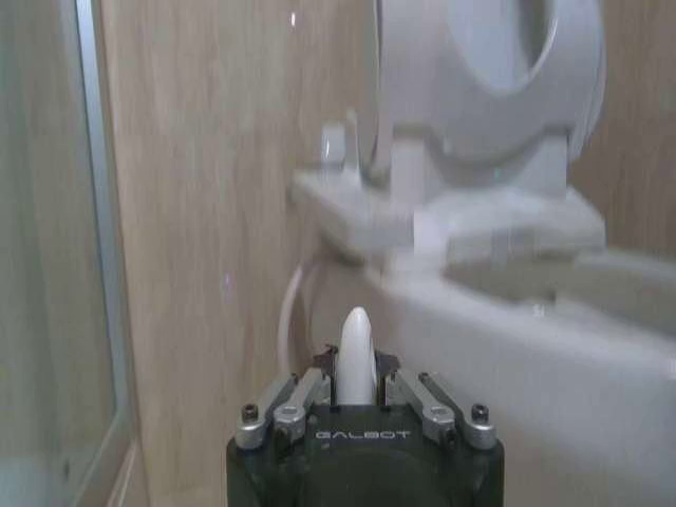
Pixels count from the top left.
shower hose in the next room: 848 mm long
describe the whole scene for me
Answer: A dark gripper marked GALBOT is holding a white, rounded-tip object in a bathroom. A white toilet with its lid and seat raised is on the right, a bit blurry, against a beige wood-look wall. A glass panel with a metal frame runs along the left side.
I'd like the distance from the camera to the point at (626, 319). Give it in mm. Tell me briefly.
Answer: Roughly 477 mm from the viewpoint.
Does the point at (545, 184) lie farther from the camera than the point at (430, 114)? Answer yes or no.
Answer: Yes.
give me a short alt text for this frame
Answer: Robot gripper beside a toilet
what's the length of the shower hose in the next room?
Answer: The shower hose is listed as 848 mm long.
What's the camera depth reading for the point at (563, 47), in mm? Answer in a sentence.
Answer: The camera is 510 mm from the point at (563, 47).
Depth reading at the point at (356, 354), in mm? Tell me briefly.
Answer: Roughly 183 mm.
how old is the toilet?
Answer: Can't tell its age from a photo.
